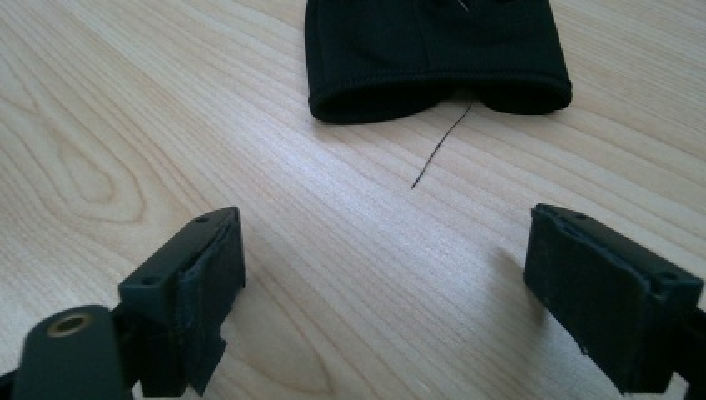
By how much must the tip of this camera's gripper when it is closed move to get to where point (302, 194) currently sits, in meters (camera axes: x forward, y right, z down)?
(0.004, -0.025, -0.008)

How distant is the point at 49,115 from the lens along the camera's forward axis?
0.131 m

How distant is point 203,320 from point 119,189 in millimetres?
76

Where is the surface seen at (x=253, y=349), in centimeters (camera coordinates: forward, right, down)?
(9.3, -2.5, 3.9)

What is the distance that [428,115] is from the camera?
0.133m

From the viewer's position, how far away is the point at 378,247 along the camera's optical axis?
4.25 inches

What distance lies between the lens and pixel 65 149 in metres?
0.123

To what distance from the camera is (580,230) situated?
0.074m

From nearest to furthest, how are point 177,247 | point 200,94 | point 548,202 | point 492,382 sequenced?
point 177,247
point 492,382
point 548,202
point 200,94

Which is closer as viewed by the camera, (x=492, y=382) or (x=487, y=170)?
(x=492, y=382)

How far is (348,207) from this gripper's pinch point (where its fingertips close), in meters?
0.011

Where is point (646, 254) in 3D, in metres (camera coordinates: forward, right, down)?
(0.064, 0.052, 0.010)

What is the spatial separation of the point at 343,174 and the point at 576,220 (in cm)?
6.8

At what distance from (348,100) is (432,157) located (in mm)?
36

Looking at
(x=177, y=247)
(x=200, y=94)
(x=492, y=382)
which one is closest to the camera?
(x=177, y=247)

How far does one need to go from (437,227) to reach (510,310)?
0.100ft

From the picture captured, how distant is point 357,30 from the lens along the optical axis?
0.427 ft

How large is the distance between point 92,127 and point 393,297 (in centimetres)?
12.0

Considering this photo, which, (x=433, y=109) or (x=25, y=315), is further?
(x=433, y=109)

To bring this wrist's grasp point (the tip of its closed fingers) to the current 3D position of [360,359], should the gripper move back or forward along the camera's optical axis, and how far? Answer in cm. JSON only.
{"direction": "back", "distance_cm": 1.9}

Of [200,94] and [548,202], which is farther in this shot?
[200,94]

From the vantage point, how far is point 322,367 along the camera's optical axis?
0.301 ft

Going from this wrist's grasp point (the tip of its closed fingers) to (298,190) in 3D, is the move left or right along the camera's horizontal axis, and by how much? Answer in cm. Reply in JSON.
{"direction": "left", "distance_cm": 2.6}

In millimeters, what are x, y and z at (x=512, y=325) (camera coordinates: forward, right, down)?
(97, 43, 34)

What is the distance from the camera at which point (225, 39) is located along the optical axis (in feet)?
0.500

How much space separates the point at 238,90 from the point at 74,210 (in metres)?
0.068

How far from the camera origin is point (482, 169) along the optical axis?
0.399 feet
